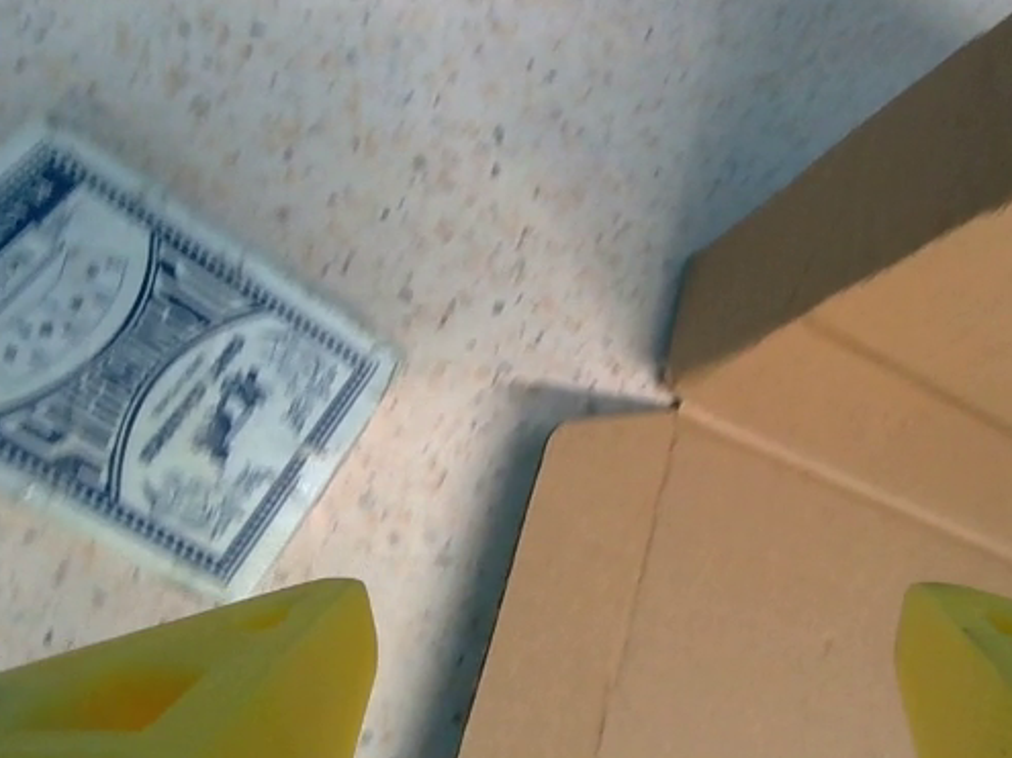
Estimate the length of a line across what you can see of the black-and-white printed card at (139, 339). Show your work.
True span: about 6.3 cm
Edges: (33, 504), (212, 227)
Apparent span = sqrt((212 - 33)^2 + (504 - 227)^2) = 330 px
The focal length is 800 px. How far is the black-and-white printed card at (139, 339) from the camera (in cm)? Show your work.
Depth = focal length * true span / apparent span = 800 * 6.3 / 330 = 15.3 cm
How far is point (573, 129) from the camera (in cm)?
24.6
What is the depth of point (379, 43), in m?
0.220
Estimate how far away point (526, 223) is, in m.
0.231
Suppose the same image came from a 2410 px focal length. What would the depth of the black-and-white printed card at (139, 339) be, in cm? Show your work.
Depth = focal length * true span / apparent span = 2410 * 6.3 / 330 = 46.0 cm
